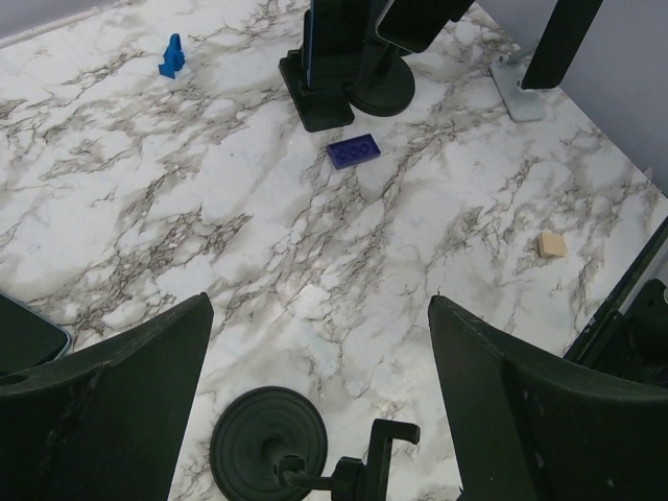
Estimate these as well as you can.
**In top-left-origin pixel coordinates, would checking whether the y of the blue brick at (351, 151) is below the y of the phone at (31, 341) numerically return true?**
yes

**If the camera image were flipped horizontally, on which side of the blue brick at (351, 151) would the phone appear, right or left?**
right

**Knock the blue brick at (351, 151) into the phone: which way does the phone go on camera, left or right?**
left

